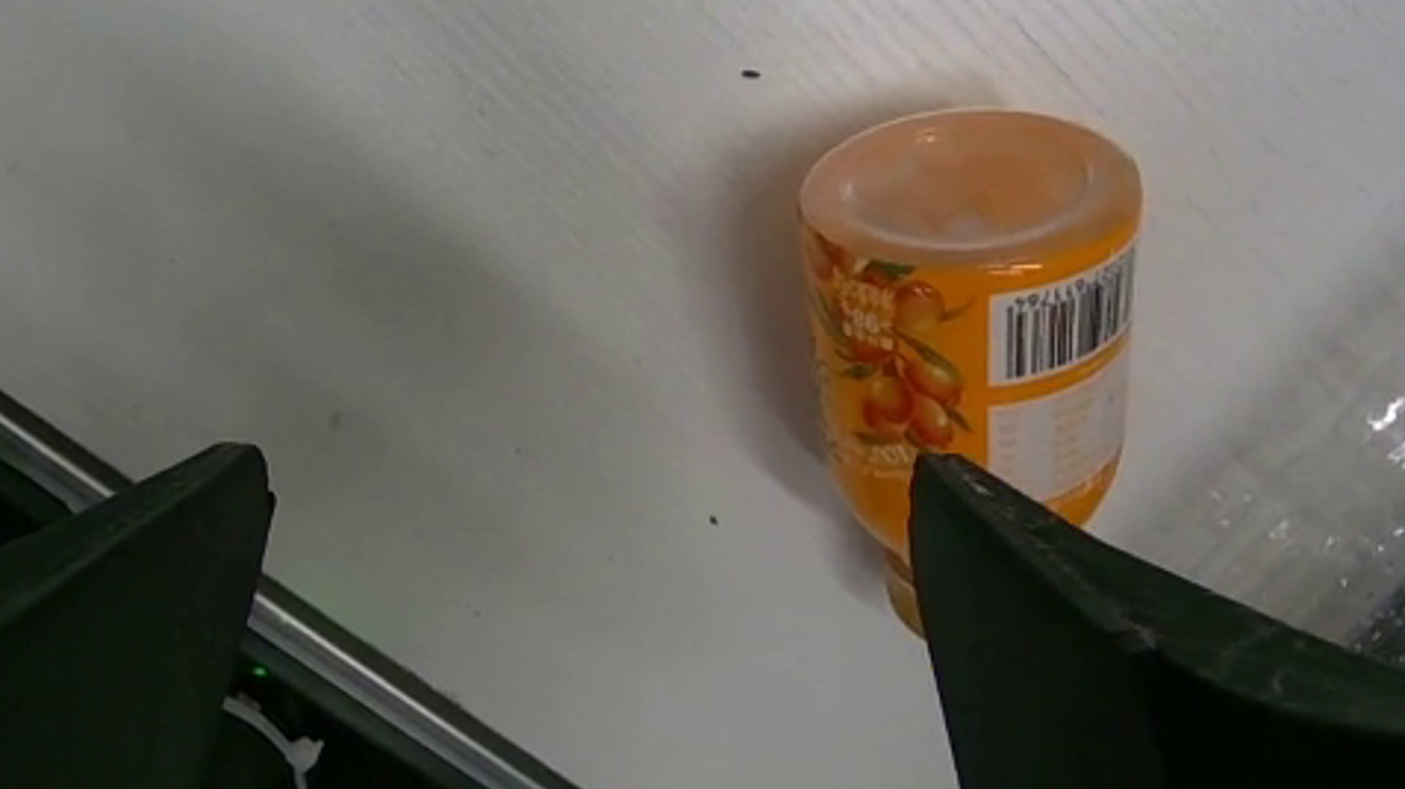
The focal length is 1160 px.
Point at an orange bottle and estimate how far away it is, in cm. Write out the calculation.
Pixel: (970, 234)
Edge pixels: (820, 381), (1125, 349)
Size in the image = √((1125 − 820)² + (381 − 349)²) = 307 px
Physical size ≈ 5.6 cm
Depth = focal length × physical size / size in the image = 1160 × 5.6 / 307 = 21.2 cm
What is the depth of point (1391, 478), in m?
0.290
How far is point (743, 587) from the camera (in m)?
0.301
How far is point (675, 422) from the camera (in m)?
0.284
